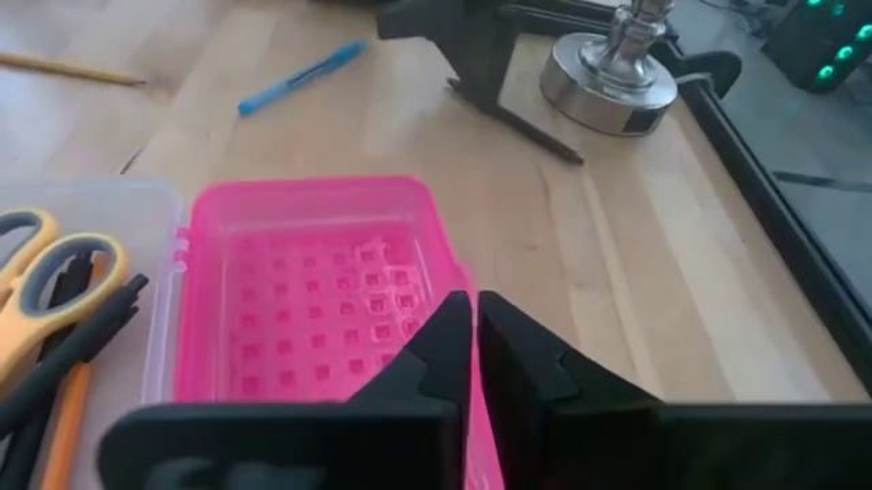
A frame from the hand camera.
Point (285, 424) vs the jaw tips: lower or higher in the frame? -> lower
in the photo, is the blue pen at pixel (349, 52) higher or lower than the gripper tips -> higher
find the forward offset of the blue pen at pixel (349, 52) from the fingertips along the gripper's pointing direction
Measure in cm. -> 34.4 cm
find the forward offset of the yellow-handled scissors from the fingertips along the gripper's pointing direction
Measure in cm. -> 9.3 cm
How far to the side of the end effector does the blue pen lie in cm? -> left by 9.0 cm
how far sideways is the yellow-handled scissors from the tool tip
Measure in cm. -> left by 19.8 cm
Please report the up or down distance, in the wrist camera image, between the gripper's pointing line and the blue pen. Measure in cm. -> up by 7.9 cm
